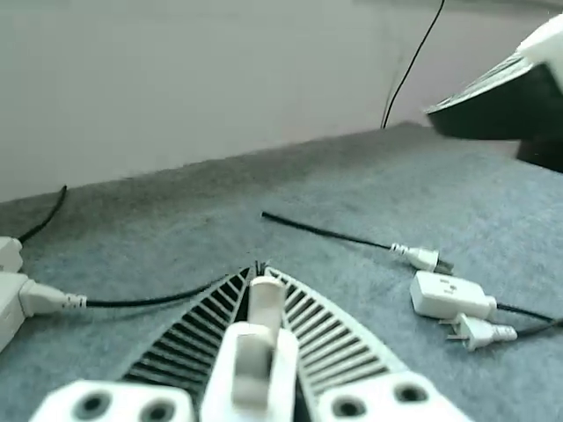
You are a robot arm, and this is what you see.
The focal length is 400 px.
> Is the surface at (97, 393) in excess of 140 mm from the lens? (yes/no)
No
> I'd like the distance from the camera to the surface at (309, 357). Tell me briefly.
I'd say 91 mm.
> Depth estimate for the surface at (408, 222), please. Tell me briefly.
Looks like 406 mm.
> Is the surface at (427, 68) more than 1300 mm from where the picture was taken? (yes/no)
No
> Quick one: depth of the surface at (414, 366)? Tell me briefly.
It's 248 mm away.
